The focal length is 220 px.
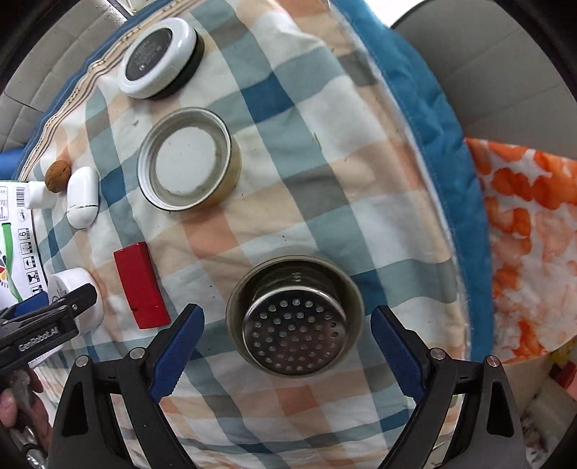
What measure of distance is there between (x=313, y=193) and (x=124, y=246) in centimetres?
20.3

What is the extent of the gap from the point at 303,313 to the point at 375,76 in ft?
0.660

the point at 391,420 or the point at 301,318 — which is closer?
the point at 301,318

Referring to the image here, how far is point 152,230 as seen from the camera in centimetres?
19.1

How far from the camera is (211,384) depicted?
0.209 metres

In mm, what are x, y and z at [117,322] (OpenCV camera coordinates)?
(-210, 96, 206)

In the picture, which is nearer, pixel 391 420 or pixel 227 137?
pixel 227 137

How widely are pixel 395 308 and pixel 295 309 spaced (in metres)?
0.105

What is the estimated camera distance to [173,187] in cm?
17.5

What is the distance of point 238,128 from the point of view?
0.543 ft

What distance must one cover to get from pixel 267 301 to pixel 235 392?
162mm

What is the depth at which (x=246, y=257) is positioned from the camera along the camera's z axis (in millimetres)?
187

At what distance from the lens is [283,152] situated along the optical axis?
6.60 inches

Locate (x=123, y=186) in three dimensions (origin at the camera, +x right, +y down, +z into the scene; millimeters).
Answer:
(-173, -62, 185)

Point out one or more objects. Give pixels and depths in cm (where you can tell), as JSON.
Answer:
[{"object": "black-topped tin", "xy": [159, 58]}, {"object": "perforated metal strainer cup", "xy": [294, 319], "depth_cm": 13.1}, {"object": "orange-and-white cloth", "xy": [530, 235]}, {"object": "grey chair seat", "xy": [498, 72]}, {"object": "gold-rimmed lid", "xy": [188, 159], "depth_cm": 17.1}]

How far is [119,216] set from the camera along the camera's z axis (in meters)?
0.191

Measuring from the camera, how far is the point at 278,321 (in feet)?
0.430
